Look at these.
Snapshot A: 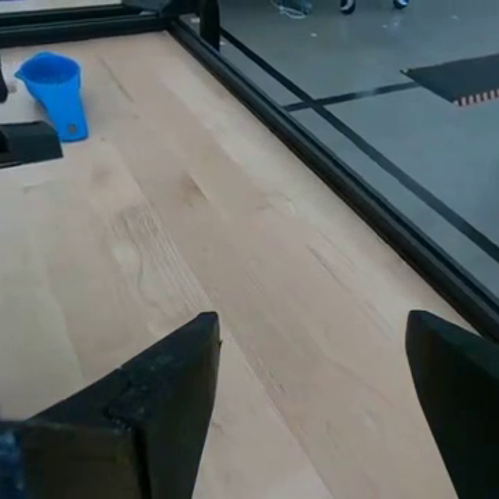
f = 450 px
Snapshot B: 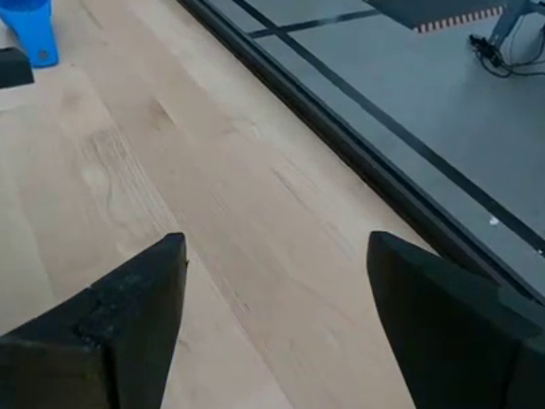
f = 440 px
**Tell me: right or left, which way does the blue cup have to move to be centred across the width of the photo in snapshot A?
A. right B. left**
A.

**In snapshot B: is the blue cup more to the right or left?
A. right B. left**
B.

